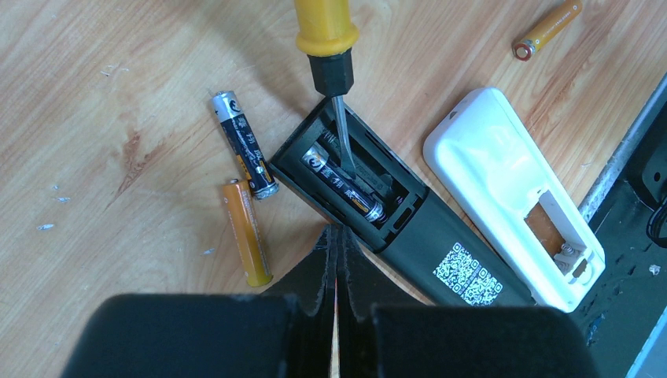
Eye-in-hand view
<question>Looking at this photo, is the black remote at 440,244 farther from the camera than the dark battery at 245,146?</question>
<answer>Yes.</answer>
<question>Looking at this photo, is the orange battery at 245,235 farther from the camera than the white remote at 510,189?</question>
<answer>No.</answer>
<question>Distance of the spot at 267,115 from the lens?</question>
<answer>About 13.8 centimetres.</answer>
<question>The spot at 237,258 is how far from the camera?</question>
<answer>About 14.1 centimetres.</answer>
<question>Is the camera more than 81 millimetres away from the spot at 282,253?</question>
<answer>Yes.</answer>
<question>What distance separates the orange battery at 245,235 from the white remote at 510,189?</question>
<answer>About 12.3 centimetres.</answer>
